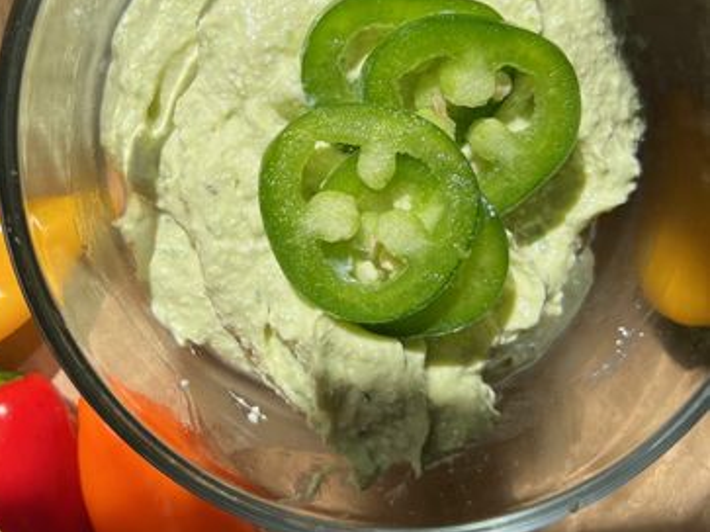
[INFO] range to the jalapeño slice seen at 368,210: 391 mm
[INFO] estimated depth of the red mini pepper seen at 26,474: 440 mm
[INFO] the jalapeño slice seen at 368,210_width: 36 mm
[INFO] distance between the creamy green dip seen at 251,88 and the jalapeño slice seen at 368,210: 31 mm
